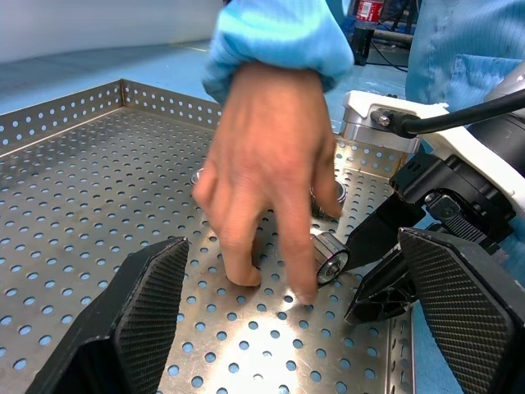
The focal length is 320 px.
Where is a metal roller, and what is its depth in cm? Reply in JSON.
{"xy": [332, 256], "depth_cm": 22.4}
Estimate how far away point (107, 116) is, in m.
0.447
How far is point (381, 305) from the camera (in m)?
0.190
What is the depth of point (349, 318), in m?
0.206
